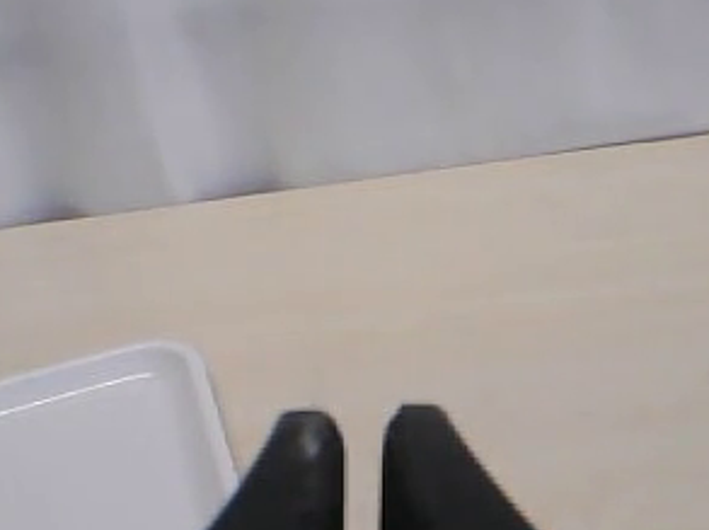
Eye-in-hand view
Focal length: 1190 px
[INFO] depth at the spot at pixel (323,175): 72.5 centimetres
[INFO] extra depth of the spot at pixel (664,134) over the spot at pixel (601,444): 24.0 centimetres
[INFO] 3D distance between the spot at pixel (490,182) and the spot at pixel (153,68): 20.7 centimetres
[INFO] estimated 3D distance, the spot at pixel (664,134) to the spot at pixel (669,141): 0.5 centimetres
